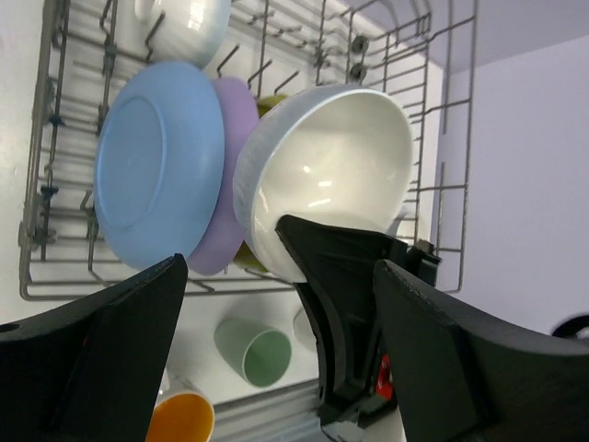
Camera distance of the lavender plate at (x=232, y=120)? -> I'd say 11.3 inches.
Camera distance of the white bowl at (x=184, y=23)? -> I'd say 14.2 inches.
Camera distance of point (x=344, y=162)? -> I'd say 9.5 inches.
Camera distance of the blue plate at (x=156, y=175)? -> I'd say 11.3 inches.
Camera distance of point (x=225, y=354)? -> I'd say 19.5 inches.
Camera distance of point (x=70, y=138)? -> I'd say 15.7 inches.
